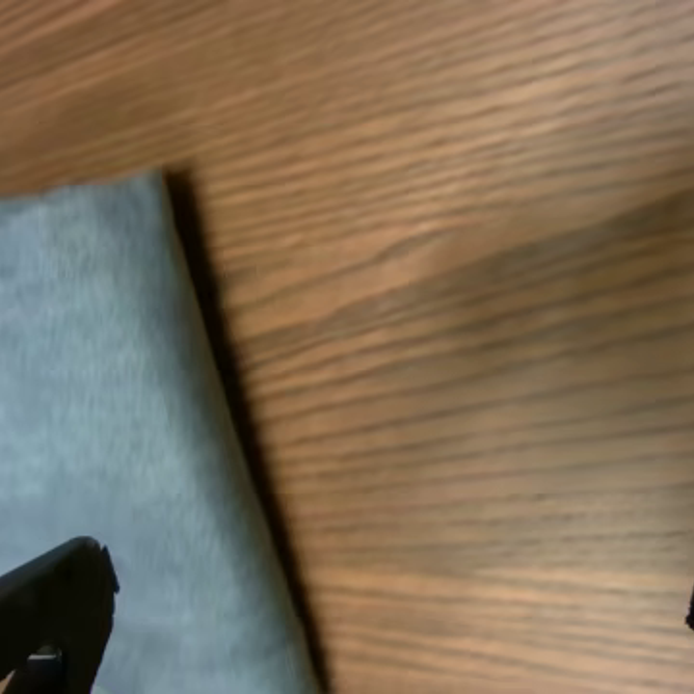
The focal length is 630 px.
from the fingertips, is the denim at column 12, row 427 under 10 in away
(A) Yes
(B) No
(A)
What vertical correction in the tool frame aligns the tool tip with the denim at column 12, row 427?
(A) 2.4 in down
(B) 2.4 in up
(A)
